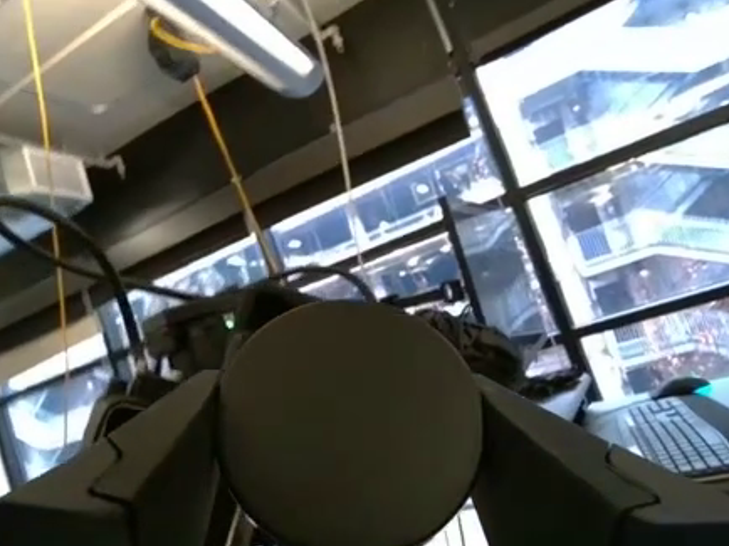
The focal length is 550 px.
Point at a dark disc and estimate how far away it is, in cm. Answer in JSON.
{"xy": [351, 393], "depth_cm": 9.3}
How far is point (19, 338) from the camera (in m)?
4.530
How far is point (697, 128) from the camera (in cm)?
277.0
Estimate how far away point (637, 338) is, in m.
2.937
